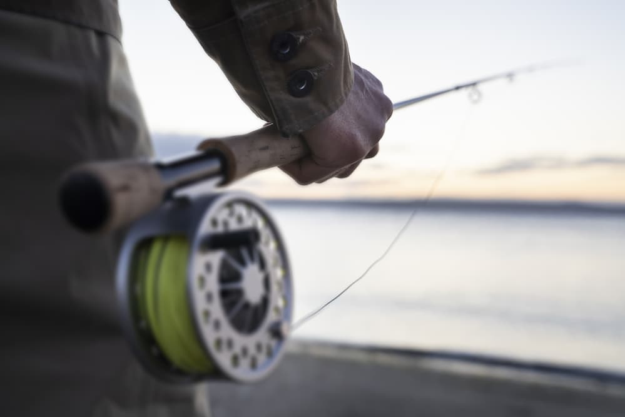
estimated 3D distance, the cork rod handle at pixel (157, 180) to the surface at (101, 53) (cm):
22.3
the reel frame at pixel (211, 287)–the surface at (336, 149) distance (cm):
26.9
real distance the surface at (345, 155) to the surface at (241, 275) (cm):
24.9
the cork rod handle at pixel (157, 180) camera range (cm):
50.3
